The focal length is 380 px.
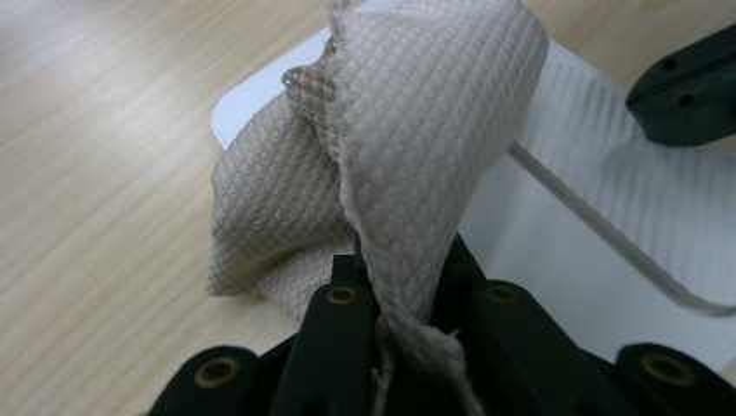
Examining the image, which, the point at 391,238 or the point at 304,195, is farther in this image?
the point at 304,195

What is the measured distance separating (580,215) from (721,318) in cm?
4.0

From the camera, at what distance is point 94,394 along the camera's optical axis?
12.5cm

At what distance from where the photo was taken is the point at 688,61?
0.090 meters

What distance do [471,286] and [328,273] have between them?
41 millimetres

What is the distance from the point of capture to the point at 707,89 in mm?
87

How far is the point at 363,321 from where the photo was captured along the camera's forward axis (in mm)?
65

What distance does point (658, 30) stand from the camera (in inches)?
6.14

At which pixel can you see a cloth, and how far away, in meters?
[408,130], 0.073 meters

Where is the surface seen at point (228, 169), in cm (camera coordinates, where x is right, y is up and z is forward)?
(-3.5, 1.0, 9.5)

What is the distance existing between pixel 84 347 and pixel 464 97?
0.496ft

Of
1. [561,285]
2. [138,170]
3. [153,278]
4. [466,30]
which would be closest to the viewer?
[466,30]

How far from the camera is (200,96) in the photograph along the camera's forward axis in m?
0.179

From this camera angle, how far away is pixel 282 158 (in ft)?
0.304

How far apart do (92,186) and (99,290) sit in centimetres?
5.1

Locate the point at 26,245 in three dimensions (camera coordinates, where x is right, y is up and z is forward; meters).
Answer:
(-0.142, -0.015, 0.156)

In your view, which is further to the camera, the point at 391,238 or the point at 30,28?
the point at 30,28

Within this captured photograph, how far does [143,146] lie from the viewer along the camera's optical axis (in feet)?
0.558
